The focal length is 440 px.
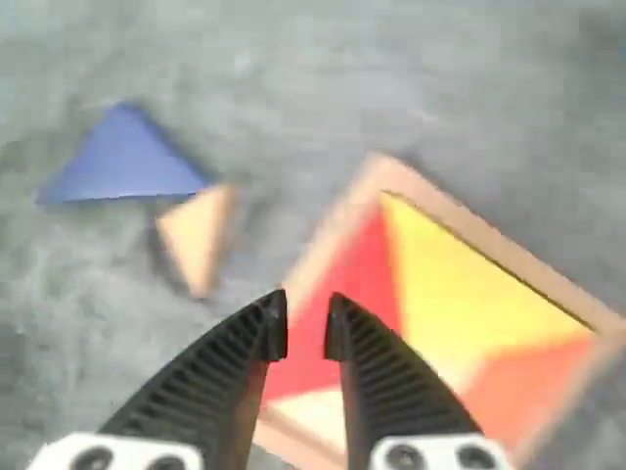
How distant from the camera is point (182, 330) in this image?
17.6cm

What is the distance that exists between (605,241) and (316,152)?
0.12 m

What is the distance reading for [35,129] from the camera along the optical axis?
0.16 metres

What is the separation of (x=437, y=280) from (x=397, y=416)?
0.281 feet

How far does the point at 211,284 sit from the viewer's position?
17.3 centimetres

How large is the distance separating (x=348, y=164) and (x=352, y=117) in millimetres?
17

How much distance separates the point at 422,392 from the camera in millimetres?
90

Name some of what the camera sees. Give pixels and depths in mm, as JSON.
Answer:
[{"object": "tan triangle", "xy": [196, 234], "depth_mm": 163}, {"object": "purple triangle", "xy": [122, 161], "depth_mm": 156}, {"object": "square wooden tray", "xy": [343, 208], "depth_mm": 161}]

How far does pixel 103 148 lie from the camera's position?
6.12 inches

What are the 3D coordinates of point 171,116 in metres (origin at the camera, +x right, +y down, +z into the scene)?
(-0.055, -0.043, 0.161)

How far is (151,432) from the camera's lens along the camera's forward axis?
0.253 feet

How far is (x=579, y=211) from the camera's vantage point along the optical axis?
0.550 ft

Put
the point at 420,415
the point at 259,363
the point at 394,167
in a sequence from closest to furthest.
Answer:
the point at 420,415
the point at 259,363
the point at 394,167

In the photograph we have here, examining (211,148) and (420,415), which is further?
(211,148)

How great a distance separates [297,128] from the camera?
0.533ft

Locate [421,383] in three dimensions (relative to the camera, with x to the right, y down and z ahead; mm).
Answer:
(21, 31, 93)

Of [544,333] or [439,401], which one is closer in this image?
[439,401]

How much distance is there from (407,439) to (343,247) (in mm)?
90
